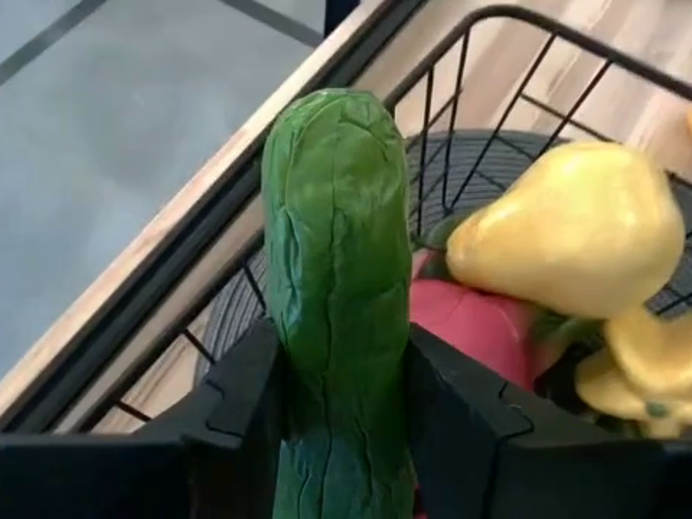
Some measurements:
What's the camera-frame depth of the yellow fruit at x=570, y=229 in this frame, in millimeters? Approx. 200 millimeters
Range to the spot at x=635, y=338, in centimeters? Approx. 21.2 centimeters
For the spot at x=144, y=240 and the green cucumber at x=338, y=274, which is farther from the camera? The spot at x=144, y=240
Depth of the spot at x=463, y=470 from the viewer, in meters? Approx. 0.075 meters
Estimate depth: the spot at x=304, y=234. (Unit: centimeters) Approx. 8.6 centimeters
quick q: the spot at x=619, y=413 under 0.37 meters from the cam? Yes
